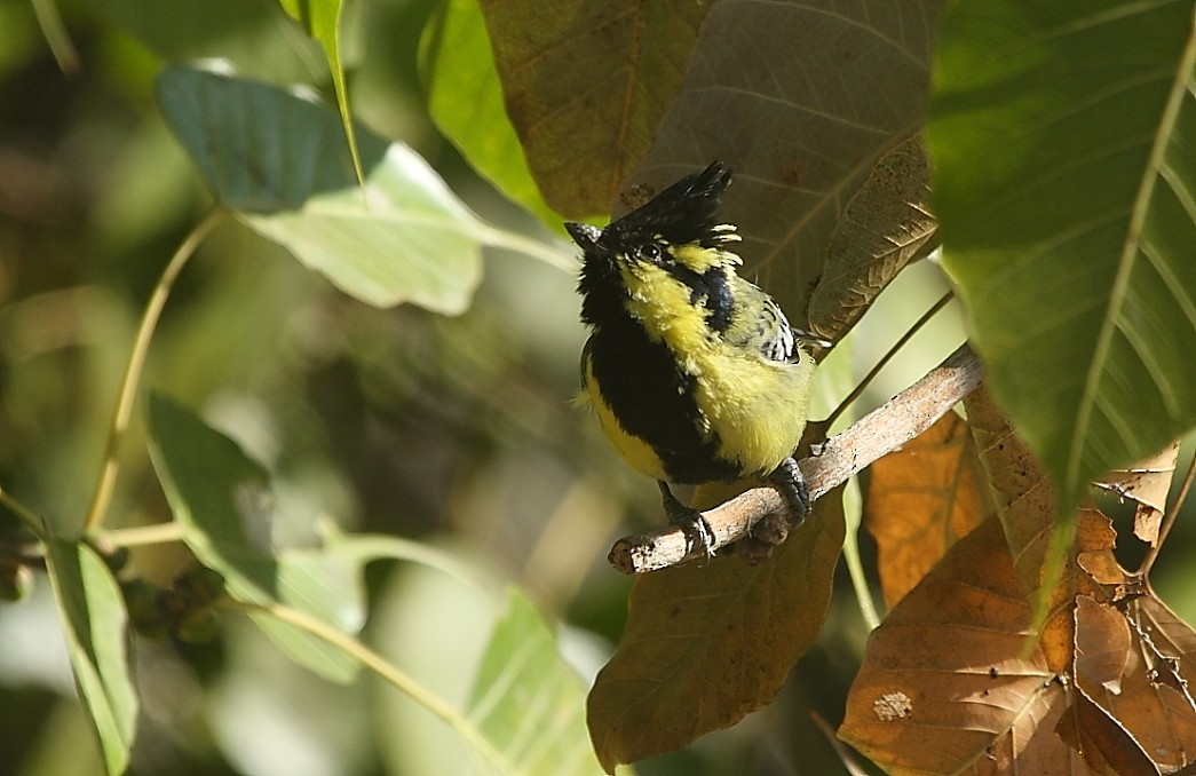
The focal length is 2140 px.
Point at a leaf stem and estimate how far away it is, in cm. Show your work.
Pixel: (136, 369)
Endpoints: (84, 531), (213, 211)
Size in the image = sqrt((213 - 84)**2 + (531 - 211)**2) = 345 px
Actual size ~ 8.5 cm
Distance from the camera = focal length * actual size / size in the image = 2140 * 8.5 / 345 = 52.7 cm
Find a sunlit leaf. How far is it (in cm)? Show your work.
Pixel: (324, 190)
Endpoints: (159, 82), (475, 286)
Size in the image = sqrt((475 - 159)**2 + (286 - 82)**2) = 376 px
Actual size ~ 9.9 cm
Distance from the camera = focal length * actual size / size in the image = 2140 * 9.9 / 376 = 56.3 cm
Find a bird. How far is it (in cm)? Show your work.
Pixel: (690, 351)
Endpoints: (643, 205), (712, 553)
Size in the image = sqrt((712 - 643)**2 + (553 - 205)**2) = 355 px
Actual size ~ 8.5 cm
Distance from the camera = focal length * actual size / size in the image = 2140 * 8.5 / 355 = 51.2 cm
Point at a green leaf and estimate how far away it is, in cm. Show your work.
Pixel: (245, 543)
Endpoints: (150, 421), (361, 626)
Size in the image = sqrt((361 - 150)**2 + (626 - 421)**2) = 294 px
Actual size ~ 7.5 cm
Distance from the camera = focal length * actual size / size in the image = 2140 * 7.5 / 294 = 54.6 cm
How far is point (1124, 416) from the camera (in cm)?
34.8
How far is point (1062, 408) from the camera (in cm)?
34.8
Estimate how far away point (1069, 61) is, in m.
0.363
